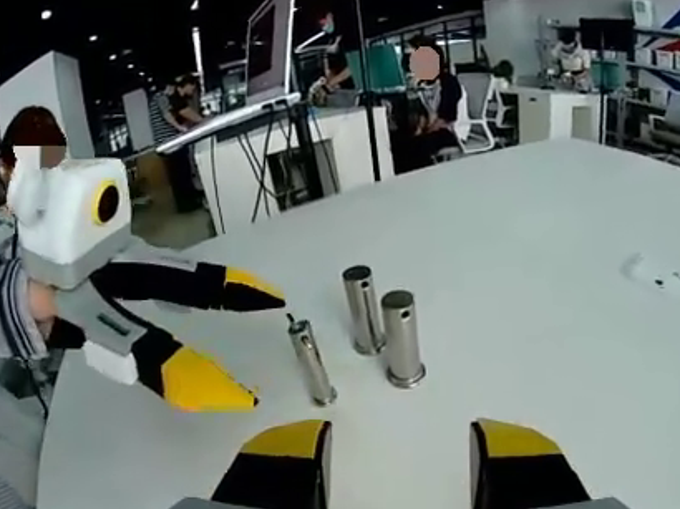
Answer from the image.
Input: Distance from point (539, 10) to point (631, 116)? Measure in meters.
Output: 2.241 meters.
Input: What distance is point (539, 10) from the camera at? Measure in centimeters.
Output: 389.2 centimeters.
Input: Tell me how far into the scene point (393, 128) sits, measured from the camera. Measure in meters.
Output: 2.338 meters.
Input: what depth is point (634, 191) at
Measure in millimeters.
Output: 429 millimeters.
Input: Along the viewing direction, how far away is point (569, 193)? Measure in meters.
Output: 0.454 meters.
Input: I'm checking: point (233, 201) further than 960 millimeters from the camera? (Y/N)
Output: Y.
